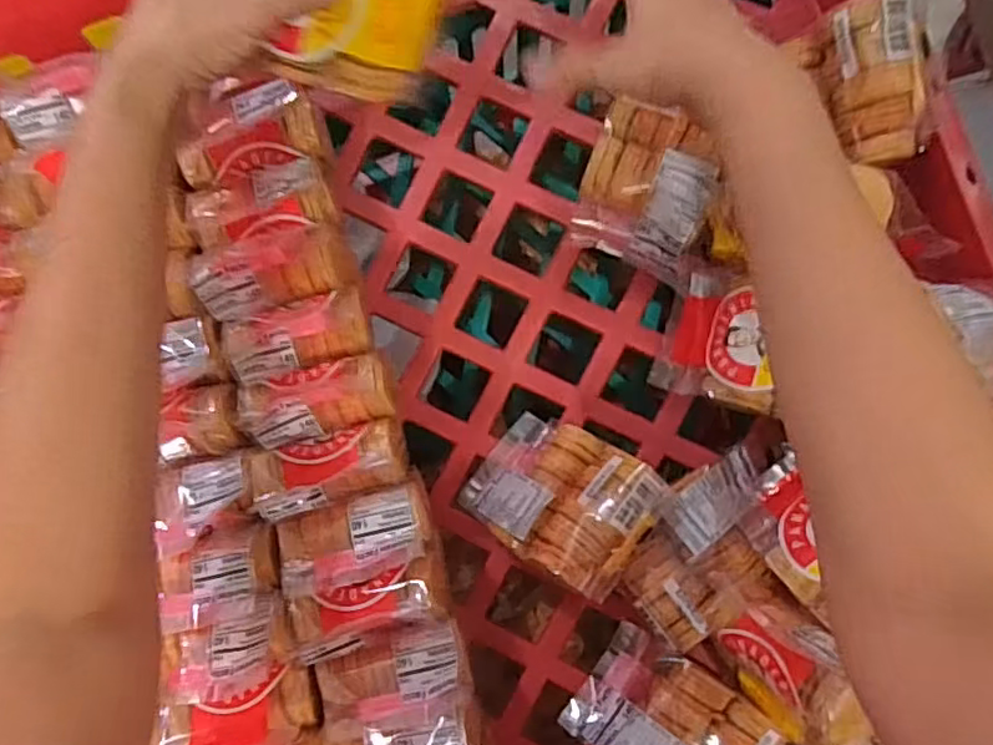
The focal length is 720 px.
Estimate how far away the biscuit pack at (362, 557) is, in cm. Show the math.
Opposite edges: (283, 594), (440, 541)
Real span ≈ 9.6 cm
Span in the image = √((440 - 283)² + (594 - 541)²) = 166 px
Depth = focal length · real span / span in the image = 720 · 9.6 / 166 = 41.6 cm
